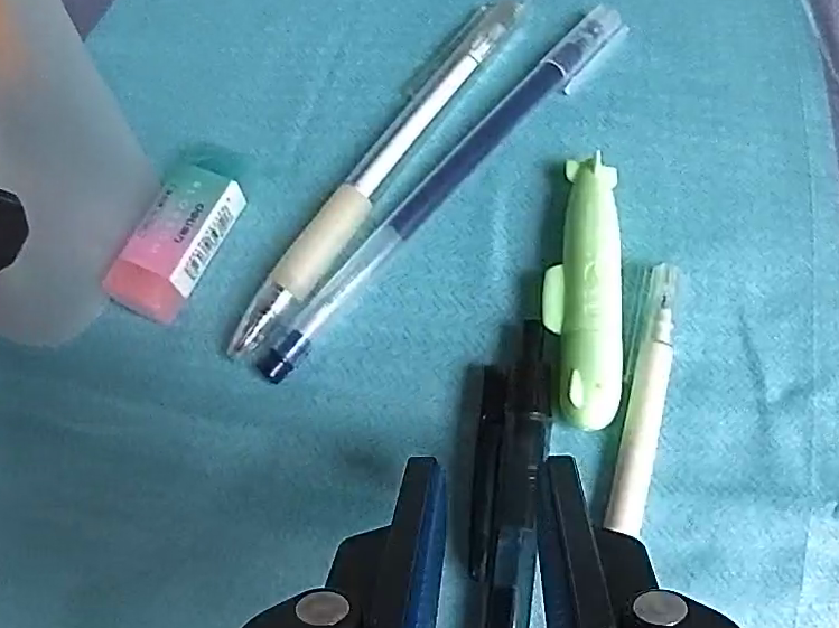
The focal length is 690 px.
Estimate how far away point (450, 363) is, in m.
0.15
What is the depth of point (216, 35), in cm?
20.1
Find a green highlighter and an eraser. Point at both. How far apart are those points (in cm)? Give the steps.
Green highlighter: at (585, 314), depth ≈ 14.6 cm
Eraser: at (167, 253), depth ≈ 15.5 cm
Offset in the image plane ≈ 10.0 cm
Depth offset = 15.5 - 14.6 = 0.9 cm
Total distance = √(offset in the image plane² + depth offset²) = √(10.0² + 0.9²) = 10.0 cm
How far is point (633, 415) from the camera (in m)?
0.14
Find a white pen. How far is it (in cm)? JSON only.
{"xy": [335, 223], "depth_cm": 16.1}
